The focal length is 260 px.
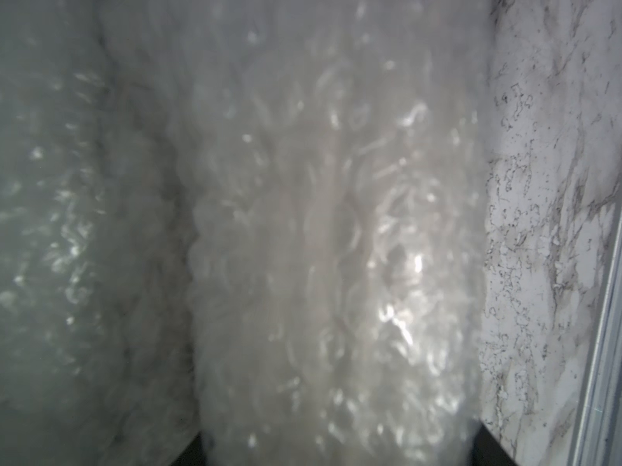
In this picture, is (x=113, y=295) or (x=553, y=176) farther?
(x=553, y=176)

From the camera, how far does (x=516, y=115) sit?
0.503 ft

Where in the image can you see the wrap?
(339, 242)

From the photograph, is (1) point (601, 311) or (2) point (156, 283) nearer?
(2) point (156, 283)

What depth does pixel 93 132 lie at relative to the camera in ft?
0.263

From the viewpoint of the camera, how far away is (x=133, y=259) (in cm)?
8.5

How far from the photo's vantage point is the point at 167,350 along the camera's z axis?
90 millimetres

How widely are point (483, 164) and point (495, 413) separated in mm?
151

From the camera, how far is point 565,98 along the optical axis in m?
0.172

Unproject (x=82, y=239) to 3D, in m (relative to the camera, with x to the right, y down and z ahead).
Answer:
(-0.064, 0.002, 0.080)

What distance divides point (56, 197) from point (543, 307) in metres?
0.267

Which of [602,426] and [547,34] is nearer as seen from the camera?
[547,34]

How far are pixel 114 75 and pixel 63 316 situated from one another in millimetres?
66

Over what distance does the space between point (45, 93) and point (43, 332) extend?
0.197 ft

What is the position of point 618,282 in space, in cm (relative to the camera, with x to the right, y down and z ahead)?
(29.3, 4.4, 22.0)

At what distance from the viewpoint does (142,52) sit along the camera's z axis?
0.272 feet

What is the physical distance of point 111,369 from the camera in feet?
0.278

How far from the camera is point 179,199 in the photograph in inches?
3.48
